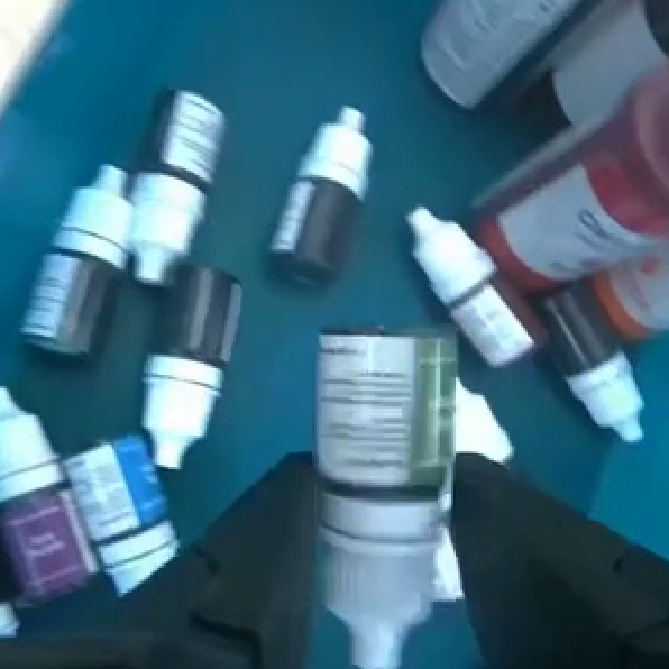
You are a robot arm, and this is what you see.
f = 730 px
Q1. To bring the bottle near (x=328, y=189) over to the teal tray near (x=279, y=28), does the robot need to move it down or up in the image?
A) up
B) down
A1. A)

Q2. If the fingers spread to 3 centimetres, is the bottle too wide for them?
A) No
B) Yes
A2. A)

